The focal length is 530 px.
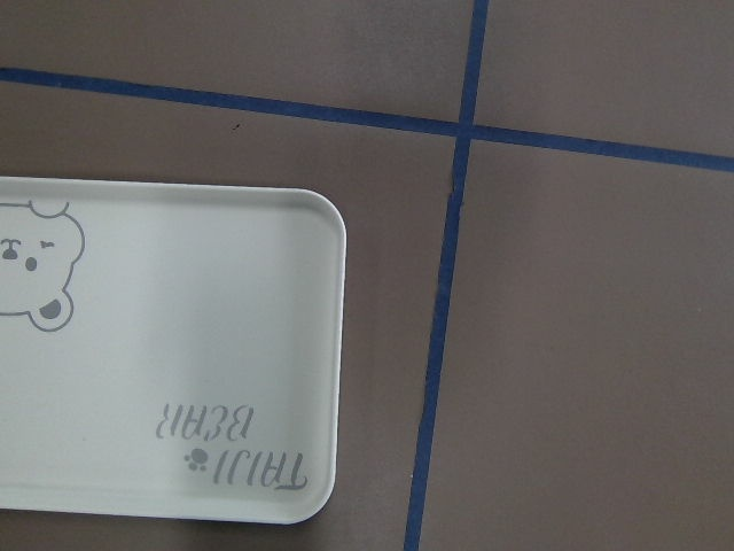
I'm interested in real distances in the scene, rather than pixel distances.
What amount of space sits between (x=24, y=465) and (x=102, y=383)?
0.252 ft

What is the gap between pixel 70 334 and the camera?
1.203 ft

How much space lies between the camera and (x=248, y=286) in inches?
14.46

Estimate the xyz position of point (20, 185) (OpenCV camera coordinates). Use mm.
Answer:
(-243, -62, 368)

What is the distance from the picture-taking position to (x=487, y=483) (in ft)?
1.192

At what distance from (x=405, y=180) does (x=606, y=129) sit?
0.478ft

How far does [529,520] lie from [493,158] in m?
0.251

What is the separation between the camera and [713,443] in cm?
36.4

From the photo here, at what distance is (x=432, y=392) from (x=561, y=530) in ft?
0.422

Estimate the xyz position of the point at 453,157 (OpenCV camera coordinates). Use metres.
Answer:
(0.060, -0.081, 0.372)

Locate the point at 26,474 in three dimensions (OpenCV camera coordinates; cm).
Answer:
(-23.4, 13.8, 36.2)

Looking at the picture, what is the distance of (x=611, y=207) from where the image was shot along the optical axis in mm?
370

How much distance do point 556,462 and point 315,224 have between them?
0.233m

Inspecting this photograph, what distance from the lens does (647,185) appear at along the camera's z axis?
14.60 inches

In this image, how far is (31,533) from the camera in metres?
0.363

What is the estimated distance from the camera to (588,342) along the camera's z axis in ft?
1.204

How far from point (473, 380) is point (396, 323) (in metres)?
0.066

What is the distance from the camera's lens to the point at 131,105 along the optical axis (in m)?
0.374
